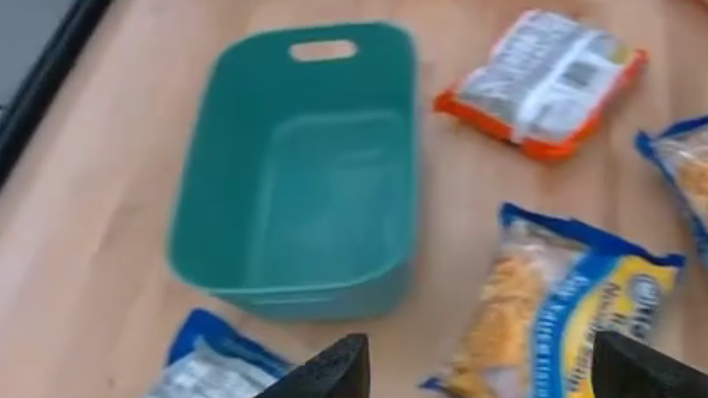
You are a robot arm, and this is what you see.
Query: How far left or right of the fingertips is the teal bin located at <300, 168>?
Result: 4.5 inches left.
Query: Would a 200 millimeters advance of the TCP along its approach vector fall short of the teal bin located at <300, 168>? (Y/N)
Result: Y.
